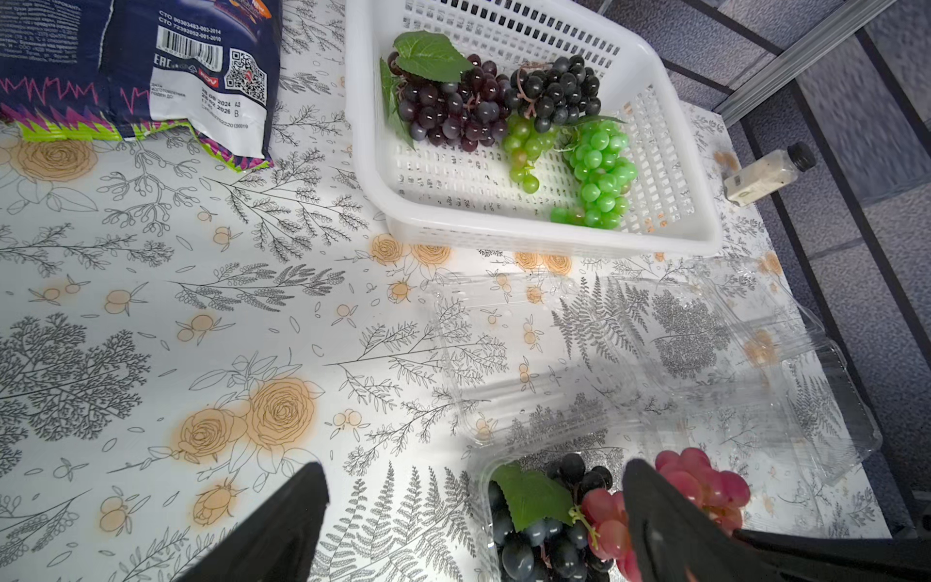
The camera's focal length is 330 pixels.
- I need to know whether the matte green leaf at pixel (389, 81) is less than 9 inches from the hand's fingertips.
- no
- Do you need to move left to be aligned with the basket at pixel (447, 197)?
- yes
- Quick check: fingertips to the basket at pixel (447, 197), along the approach axis, how far?
- I'd say 10.7 inches.
